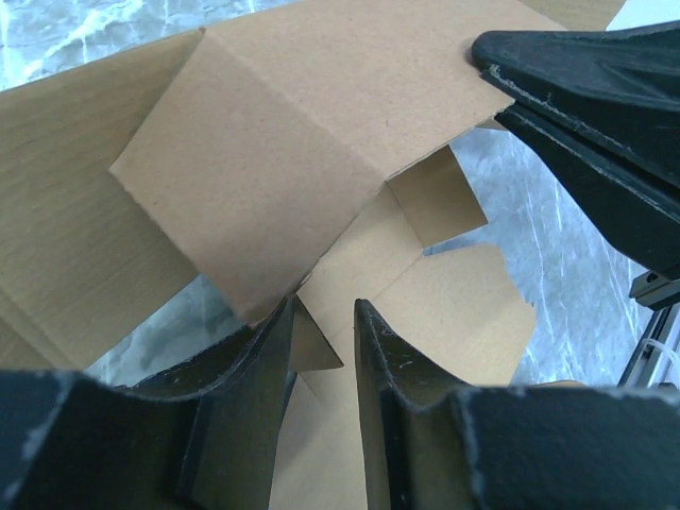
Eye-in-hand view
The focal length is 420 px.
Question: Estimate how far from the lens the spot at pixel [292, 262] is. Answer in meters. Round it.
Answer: Its depth is about 0.09m.

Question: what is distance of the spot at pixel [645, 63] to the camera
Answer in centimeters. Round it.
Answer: Depth: 11cm.

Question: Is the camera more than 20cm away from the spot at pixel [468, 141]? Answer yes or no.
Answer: Yes

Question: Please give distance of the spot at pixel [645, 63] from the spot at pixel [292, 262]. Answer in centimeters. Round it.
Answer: The distance is about 11cm.

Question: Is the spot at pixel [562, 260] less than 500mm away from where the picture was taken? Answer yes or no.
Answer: Yes

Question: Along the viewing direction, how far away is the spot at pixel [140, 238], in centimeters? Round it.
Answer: 12cm, roughly.

